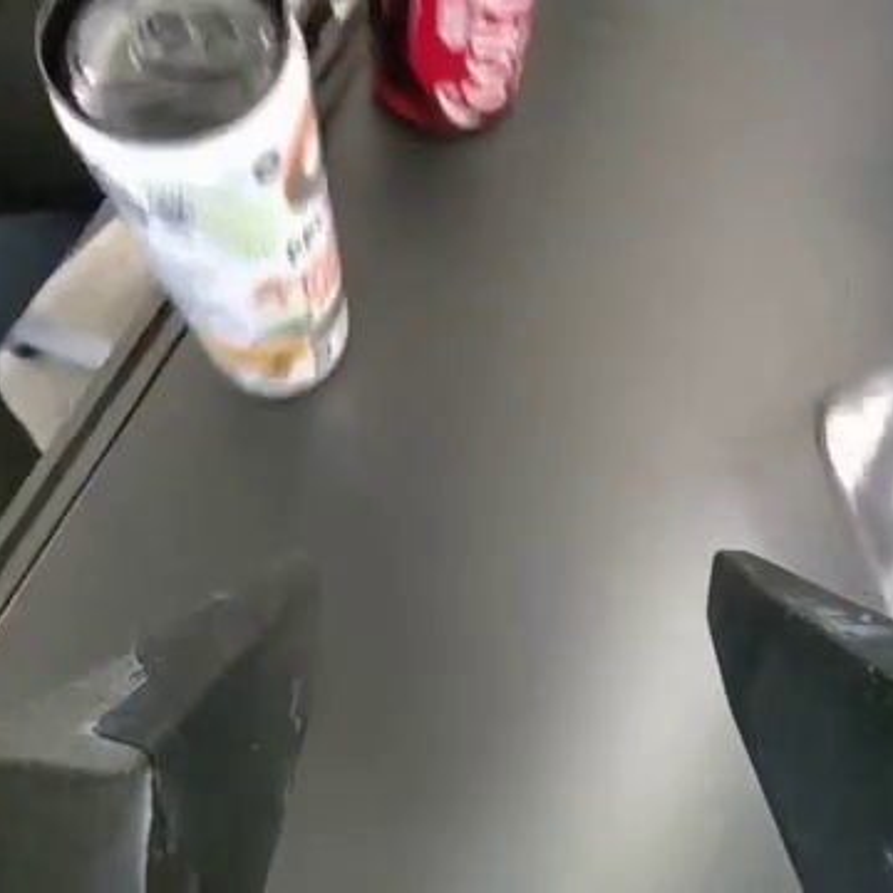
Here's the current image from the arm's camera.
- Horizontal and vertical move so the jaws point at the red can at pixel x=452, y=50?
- left by 0.005 m, up by 0.091 m
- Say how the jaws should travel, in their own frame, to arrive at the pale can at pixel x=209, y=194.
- left by 0.063 m, up by 0.046 m, forward by 0.096 m
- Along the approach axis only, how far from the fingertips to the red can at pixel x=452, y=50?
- 0.237 m
